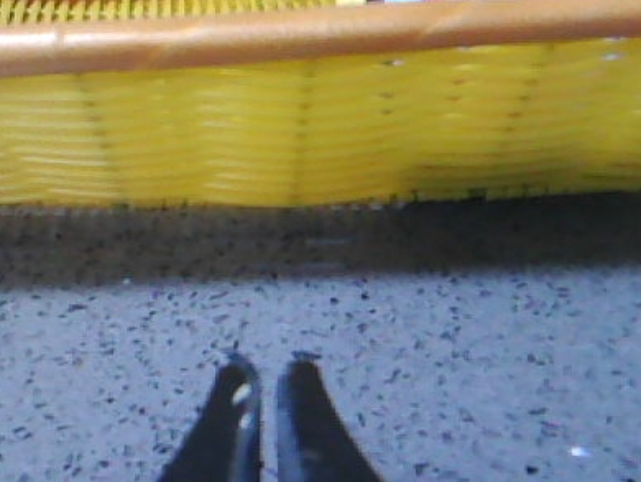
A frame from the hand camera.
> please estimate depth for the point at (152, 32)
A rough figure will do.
about 5 in
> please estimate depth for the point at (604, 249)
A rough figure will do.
about 8 in
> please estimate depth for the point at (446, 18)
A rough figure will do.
about 5 in
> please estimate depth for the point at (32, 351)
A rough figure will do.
about 7 in
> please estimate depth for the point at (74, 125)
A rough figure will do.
about 6 in
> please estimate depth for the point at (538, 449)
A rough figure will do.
about 6 in
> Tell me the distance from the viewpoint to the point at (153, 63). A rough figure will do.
about 5 in
